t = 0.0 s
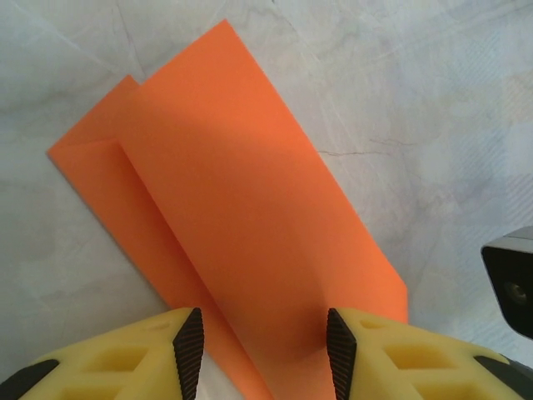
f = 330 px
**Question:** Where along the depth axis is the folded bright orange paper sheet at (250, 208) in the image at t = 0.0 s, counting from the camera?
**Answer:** ~9.7 cm.

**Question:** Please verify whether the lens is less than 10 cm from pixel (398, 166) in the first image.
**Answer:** No.

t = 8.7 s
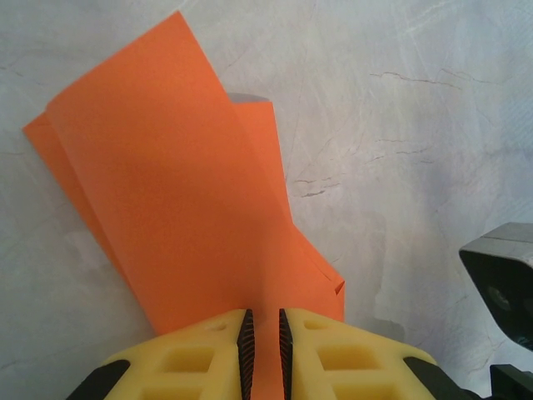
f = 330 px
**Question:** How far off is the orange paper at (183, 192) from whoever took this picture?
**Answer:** ~8.2 cm.

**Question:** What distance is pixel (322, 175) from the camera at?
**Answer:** ~11.1 cm.

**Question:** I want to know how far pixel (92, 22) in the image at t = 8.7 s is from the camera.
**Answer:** ~7.0 cm.

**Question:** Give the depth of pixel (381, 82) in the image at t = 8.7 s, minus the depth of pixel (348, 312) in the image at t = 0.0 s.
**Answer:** 4.4 cm.

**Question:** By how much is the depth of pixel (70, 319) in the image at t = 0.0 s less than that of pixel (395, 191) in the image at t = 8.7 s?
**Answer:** 5.4 cm.

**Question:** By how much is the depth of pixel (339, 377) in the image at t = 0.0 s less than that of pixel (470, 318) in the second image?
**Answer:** 9.8 cm.

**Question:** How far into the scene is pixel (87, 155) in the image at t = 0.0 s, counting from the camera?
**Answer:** ~8.4 cm.

